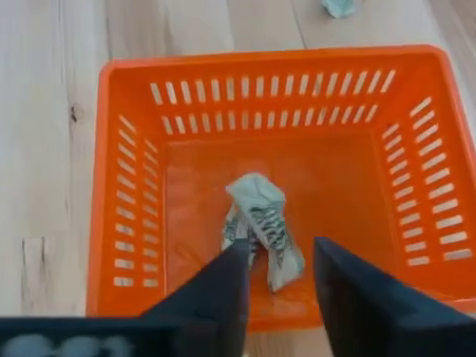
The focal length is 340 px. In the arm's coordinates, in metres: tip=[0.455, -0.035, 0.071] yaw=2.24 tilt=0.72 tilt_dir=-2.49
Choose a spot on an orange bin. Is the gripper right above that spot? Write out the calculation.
Orange bin: pixel (334, 119)
Spot straight below the gripper: (273, 276)
Gap right in the image ≈ 0.035 m
Gap up in the image ≈ 0.085 m
Image right, in the arm's axes = (cos(yaw), sin(yaw)) = (cos(2.24), sin(2.24)) = (-0.620, 0.784)
Image up, in the arm's axes = (-sin(yaw), cos(yaw)) = (-0.784, -0.620)
Move = gap right × image right + gap up × image up = 0.035 × (-0.620, 0.784) + 0.085 × (-0.784, -0.620) = (-0.088, -0.025) m
New position = tip + move = (0.455, -0.035) + (-0.088, -0.025) = (0.367, -0.060) m
Length of the move = √((-0.088)² + (-0.025)²) = 0.091 m
Lined up (within 0.02 m)? 0.091 ≥ 0.02, so no
